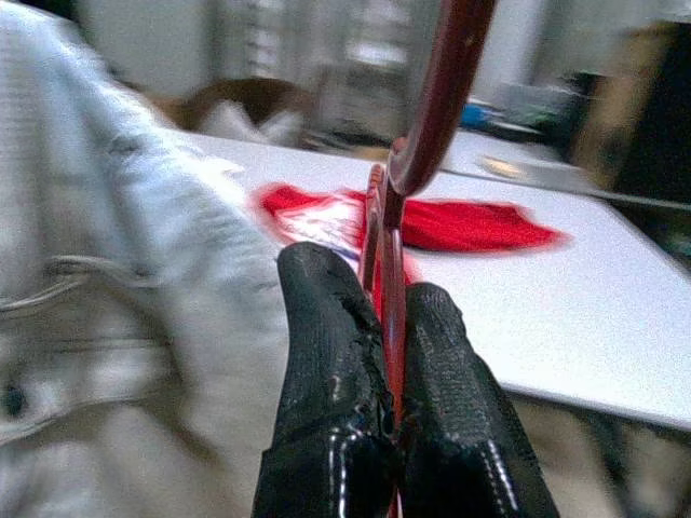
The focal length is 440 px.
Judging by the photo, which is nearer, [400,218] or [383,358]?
[383,358]

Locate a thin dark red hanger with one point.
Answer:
(437, 97)

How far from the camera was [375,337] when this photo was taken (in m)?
0.07

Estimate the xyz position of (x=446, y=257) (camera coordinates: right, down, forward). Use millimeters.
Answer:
(126, 4, 549)

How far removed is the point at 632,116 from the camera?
86.6 cm

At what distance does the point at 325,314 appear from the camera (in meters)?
0.07

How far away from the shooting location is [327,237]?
576 mm

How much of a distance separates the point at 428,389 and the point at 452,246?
531 millimetres

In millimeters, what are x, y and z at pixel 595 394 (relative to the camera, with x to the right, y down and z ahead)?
(202, 114, 353)

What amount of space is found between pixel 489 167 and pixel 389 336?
908 mm

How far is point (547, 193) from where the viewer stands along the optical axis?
0.79 m

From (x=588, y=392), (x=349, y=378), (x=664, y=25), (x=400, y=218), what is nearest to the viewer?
(x=349, y=378)

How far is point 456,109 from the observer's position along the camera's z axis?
61mm

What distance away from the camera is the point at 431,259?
54.0 centimetres

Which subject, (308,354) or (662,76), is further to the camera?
(662,76)

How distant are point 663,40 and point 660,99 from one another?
0.350 ft

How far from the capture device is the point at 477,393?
0.06 metres

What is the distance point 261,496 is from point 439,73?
6.1cm
